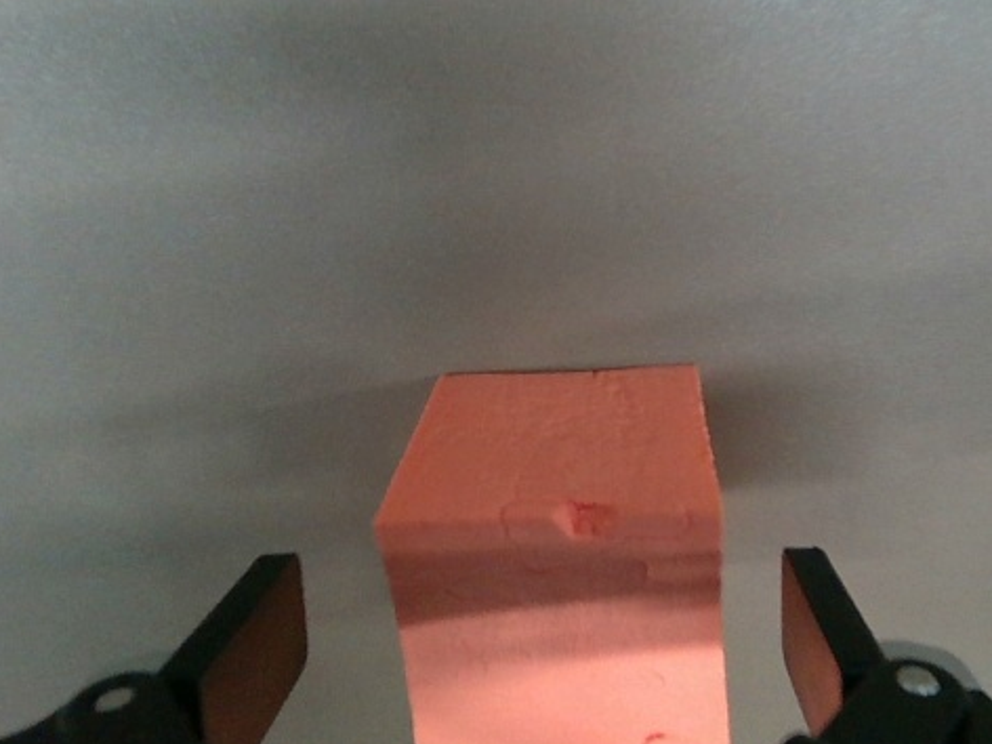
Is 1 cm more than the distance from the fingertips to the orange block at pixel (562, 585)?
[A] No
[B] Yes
[A] No
